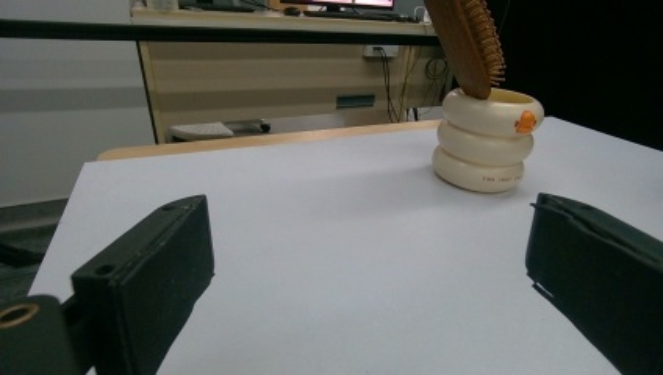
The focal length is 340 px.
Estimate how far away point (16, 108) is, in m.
1.125
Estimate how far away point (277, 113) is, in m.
1.557
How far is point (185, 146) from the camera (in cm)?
49.8
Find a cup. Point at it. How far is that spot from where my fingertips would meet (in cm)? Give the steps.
Where the fingertips would meet: pixel (360, 210), depth ≈ 11.4 cm
Cup: pixel (487, 141), depth ≈ 34.5 cm
Forward = object depth - fingertip depth = 34.5 - 11.4 = 23.1 cm
Right of the fingertips ≈ 14.9 cm
Down from the fingertips ≈ -5.5 cm
Straight-line distance = √(forward² + right² + down²) = √(23.1² + 14.9² + (-5.5)²) = 28.0 cm
